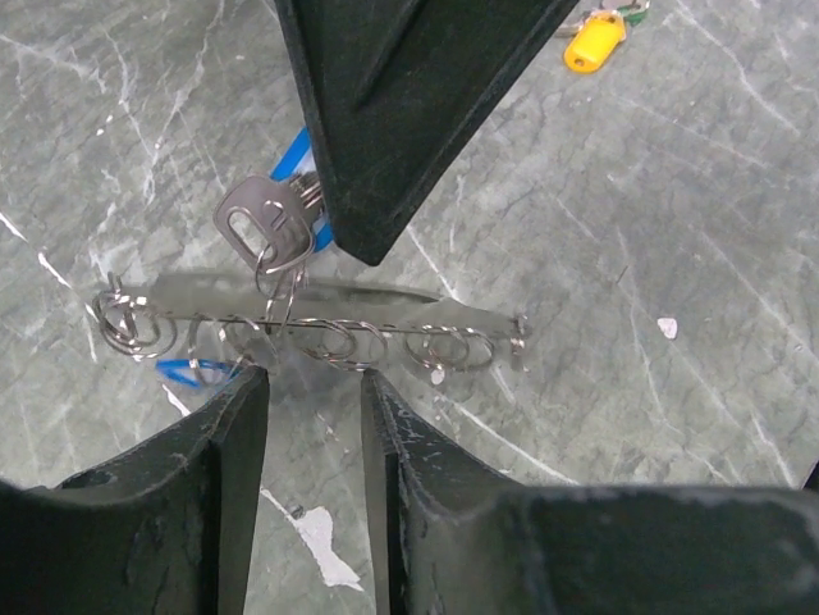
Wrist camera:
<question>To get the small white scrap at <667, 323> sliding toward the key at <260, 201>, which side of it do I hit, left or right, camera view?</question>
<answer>right</answer>
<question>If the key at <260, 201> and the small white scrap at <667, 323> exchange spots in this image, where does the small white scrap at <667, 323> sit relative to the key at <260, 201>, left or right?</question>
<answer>left</answer>
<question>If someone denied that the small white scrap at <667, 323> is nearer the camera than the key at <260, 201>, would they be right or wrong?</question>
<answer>right</answer>
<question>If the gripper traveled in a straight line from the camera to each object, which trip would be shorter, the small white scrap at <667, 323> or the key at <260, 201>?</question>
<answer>the key</answer>
